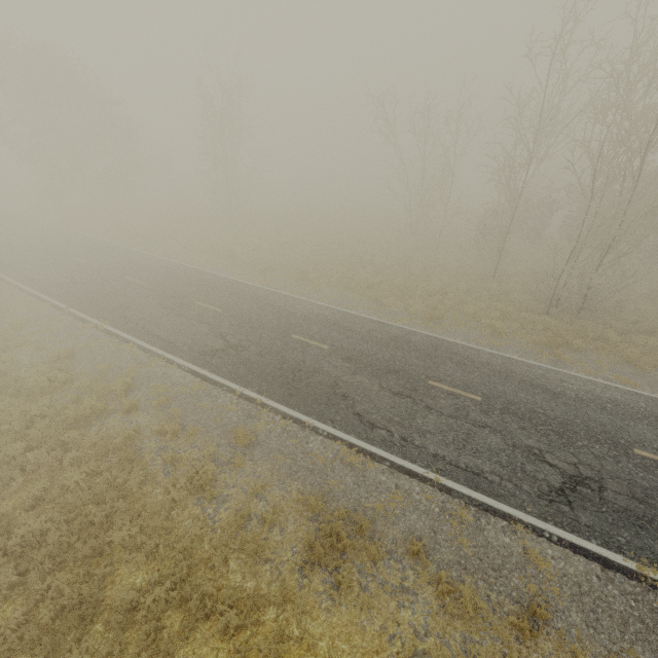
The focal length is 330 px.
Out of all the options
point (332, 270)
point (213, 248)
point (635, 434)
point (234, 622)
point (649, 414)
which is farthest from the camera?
point (213, 248)

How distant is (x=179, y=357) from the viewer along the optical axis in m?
12.6

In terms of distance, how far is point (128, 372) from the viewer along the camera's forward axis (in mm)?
11711

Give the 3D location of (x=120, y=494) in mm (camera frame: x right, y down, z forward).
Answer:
(-5018, 3977, 7930)

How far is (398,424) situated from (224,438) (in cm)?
515

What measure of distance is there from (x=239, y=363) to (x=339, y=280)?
9.22m

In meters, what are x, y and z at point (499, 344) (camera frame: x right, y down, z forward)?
(7.52, 0.70, 14.53)

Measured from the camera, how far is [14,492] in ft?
26.6

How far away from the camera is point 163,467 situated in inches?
341

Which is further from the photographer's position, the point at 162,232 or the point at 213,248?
the point at 162,232

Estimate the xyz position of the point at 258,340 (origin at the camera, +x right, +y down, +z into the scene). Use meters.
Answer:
(-2.91, 0.49, 13.61)

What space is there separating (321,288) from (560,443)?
1339 centimetres

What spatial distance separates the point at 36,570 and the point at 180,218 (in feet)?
104

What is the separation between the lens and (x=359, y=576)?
6.67 m

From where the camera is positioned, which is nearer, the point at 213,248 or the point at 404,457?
the point at 404,457

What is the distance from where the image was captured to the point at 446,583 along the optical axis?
6.61 metres

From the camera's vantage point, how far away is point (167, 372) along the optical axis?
12008mm

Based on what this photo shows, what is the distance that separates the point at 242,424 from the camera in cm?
1003

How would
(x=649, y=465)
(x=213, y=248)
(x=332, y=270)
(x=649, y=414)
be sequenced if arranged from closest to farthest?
(x=649, y=465), (x=649, y=414), (x=332, y=270), (x=213, y=248)

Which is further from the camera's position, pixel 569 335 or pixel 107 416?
pixel 569 335

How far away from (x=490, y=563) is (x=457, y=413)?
4161 mm

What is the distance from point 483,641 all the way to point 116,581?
7073 millimetres

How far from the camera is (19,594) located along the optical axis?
6.31 meters
